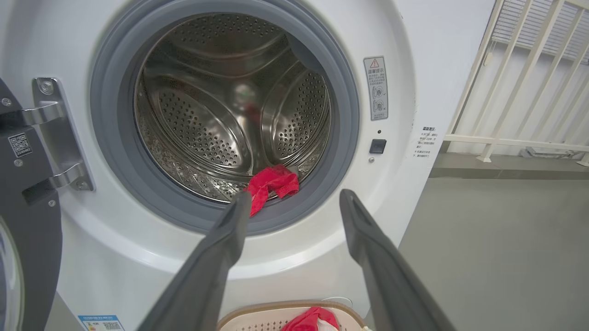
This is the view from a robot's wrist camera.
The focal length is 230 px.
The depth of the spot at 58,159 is 24.7 cm.
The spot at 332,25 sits 24.8 cm from the camera.
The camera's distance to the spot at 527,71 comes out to 118.2 cm.
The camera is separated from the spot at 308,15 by 23.9 cm.
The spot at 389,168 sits 34.8 cm from the camera.
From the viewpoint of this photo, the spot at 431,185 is 115.8 cm away.
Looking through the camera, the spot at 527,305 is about 59.0 cm away.
